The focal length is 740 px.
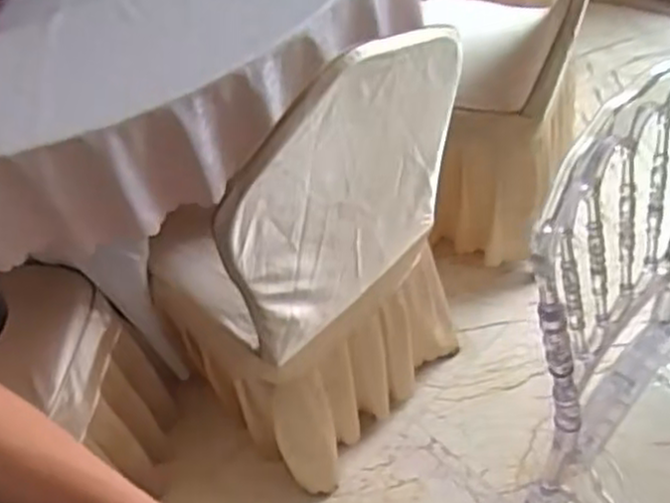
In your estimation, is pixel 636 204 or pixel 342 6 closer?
pixel 636 204

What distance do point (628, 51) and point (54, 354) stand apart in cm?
217.7

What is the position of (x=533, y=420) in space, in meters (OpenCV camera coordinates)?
(0.440, 0.376, 1.631)

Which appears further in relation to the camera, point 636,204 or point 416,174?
point 416,174

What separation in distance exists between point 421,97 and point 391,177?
0.127m

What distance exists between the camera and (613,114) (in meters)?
0.783

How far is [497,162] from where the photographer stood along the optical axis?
1727mm

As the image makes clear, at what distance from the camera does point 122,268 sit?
1.375m

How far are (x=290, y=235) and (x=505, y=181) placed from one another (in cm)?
92.8

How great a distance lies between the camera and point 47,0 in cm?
136.2

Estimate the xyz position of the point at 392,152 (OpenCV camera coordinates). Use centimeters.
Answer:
(7.9, -13.7, 102.3)

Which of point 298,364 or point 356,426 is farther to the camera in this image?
point 356,426

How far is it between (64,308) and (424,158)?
0.723 metres

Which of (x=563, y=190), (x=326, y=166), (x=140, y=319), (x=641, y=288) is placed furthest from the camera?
(x=140, y=319)

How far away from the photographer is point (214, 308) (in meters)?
1.339

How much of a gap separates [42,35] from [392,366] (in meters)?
0.948

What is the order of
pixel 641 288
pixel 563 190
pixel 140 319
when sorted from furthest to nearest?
pixel 140 319
pixel 641 288
pixel 563 190

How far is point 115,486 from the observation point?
0.505 metres

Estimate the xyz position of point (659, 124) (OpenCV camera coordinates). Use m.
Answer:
(0.391, -0.153, 0.885)

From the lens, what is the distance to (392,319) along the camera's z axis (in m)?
1.398

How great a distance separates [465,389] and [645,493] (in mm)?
435

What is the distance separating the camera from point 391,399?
1.688 metres

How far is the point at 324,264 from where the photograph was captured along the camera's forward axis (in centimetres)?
108.7
